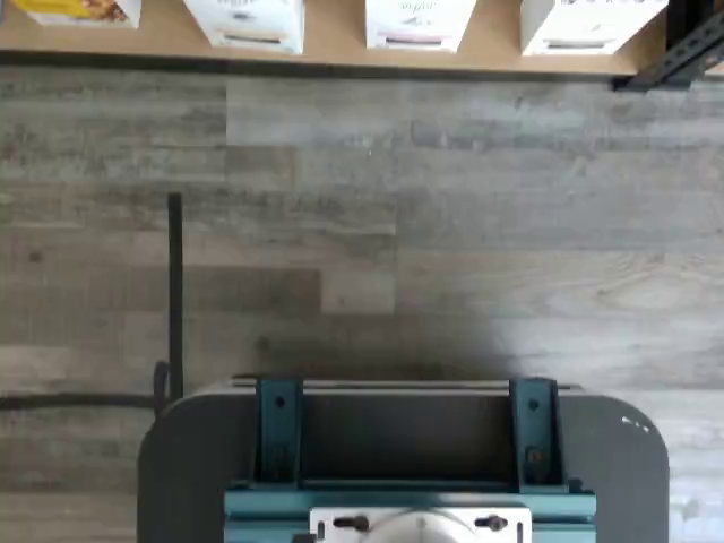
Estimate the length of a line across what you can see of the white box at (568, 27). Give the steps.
True span: about 14.6 cm
Endpoints: (522, 27), (641, 27)
Span in the image = 641 - 522 = 119 px
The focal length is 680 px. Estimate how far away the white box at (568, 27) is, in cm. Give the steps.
Distance from the camera = focal length * true span / span in the image = 680 * 14.6 / 119 = 83.4 cm
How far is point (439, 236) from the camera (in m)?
0.976
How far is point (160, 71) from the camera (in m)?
0.976
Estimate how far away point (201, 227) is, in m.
0.976
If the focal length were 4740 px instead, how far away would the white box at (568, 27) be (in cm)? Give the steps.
Distance from the camera = focal length * true span / span in the image = 4740 * 14.6 / 119 = 581.5 cm
